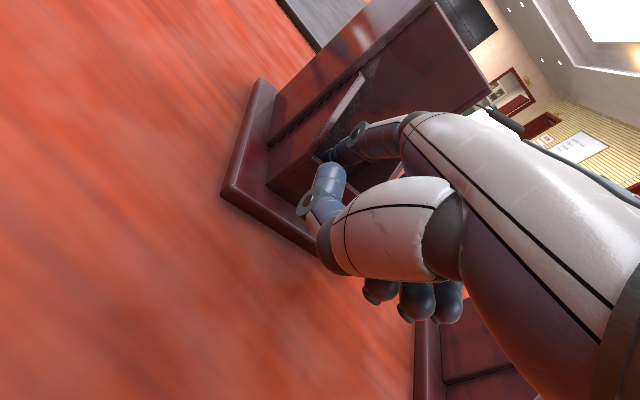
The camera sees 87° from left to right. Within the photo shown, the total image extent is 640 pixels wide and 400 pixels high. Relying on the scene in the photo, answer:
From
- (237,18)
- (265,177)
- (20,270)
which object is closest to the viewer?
(20,270)

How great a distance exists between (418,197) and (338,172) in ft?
0.265

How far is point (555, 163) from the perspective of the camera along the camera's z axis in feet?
0.242

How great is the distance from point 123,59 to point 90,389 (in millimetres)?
155

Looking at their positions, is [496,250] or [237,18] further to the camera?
[237,18]

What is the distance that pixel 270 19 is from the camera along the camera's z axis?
396mm

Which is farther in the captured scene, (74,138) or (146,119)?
(146,119)

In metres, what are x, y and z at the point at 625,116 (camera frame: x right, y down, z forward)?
(4.996, -1.365, 5.506)

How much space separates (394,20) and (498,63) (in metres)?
10.440

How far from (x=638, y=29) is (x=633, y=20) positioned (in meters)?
0.132

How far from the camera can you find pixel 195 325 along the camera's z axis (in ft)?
0.420

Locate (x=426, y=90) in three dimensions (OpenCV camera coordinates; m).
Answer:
(0.060, -0.061, 0.189)

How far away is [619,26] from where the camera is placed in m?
4.492

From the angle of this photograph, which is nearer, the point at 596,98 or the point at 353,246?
the point at 353,246

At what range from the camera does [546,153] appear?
0.273 feet

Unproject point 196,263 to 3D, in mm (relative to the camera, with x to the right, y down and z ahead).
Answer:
(-52, 27, 143)

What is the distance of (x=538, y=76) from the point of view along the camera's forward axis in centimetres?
871.4

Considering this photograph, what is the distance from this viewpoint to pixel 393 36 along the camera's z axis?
169mm

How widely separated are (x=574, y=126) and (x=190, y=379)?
888.8 centimetres

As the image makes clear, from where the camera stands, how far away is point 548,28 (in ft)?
20.047

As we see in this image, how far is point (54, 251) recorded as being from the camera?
10.6 centimetres

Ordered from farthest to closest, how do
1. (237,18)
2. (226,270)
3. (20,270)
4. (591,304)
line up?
(237,18)
(226,270)
(20,270)
(591,304)

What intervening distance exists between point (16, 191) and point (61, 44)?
82 millimetres
